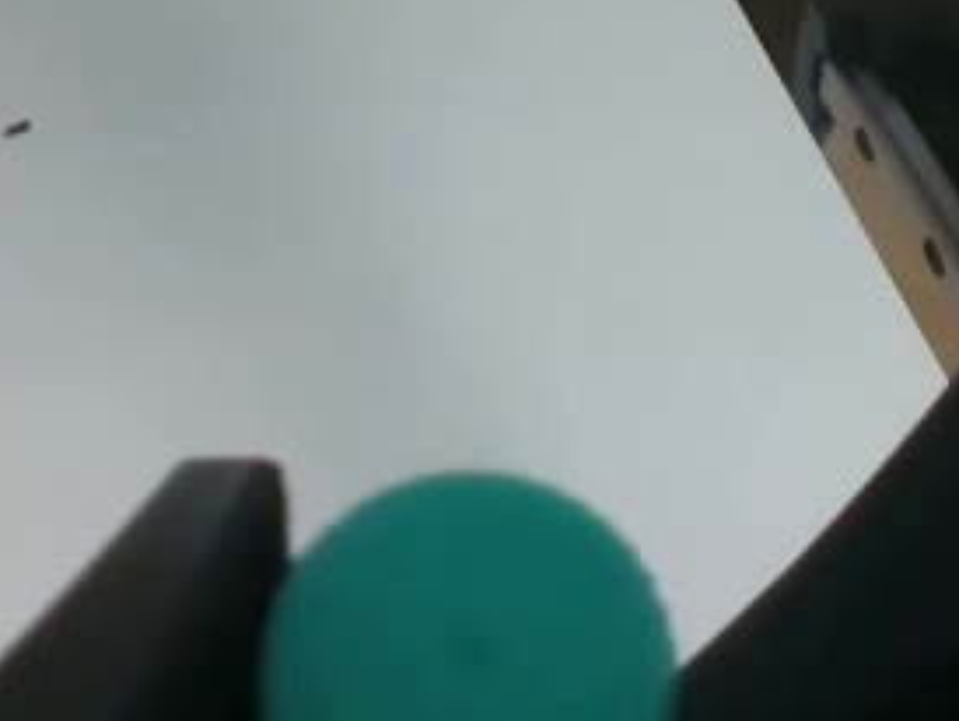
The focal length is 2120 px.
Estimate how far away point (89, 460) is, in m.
0.415
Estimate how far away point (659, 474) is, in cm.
53.7
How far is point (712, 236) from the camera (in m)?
0.595
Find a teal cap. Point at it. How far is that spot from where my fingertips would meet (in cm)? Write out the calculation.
Where the fingertips would meet: at (662, 606), depth ≈ 12.4 cm
Teal cap: at (470, 670), depth ≈ 10.7 cm
Forward = object depth - fingertip depth = 10.7 - 12.4 = -1.7 cm
Right of the fingertips ≈ -1.0 cm
Down from the fingertips ≈ -0.1 cm
Straight-line distance = √(forward² + right² + down²) = √((-1.7)² + (-1.0)² + (-0.1)²) = 2.0 cm
